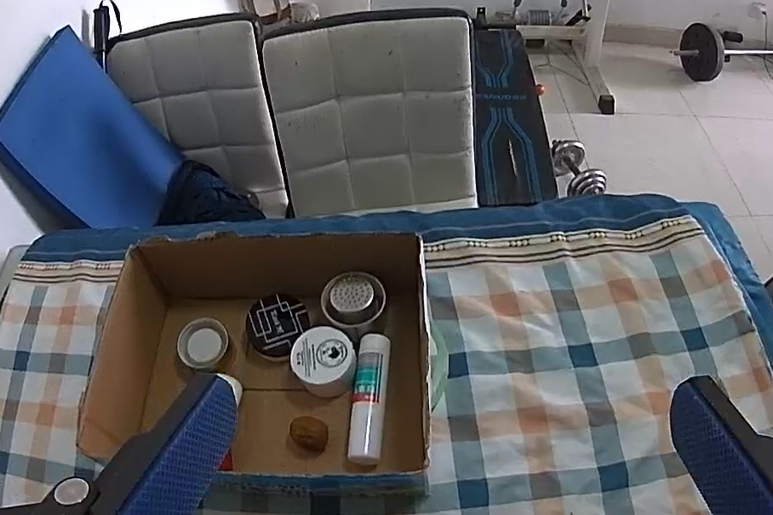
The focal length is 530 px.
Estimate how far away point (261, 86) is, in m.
0.965
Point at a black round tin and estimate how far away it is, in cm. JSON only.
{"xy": [277, 323], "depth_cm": 53.9}
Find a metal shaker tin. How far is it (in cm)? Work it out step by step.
Pixel: (354, 300)
Endpoints: (353, 271), (353, 341)
Size in the image = 341 - 271 = 70 px
Physical size ~ 7.3 cm
Depth = focal length * physical size / size in the image = 530 * 7.3 / 70 = 55.3 cm
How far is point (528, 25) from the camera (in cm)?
219.0
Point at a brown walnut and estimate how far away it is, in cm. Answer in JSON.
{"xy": [309, 432], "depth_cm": 46.1}
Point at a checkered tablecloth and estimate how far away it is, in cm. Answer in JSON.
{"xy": [541, 502], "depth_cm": 44.4}
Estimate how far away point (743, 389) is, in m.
0.499
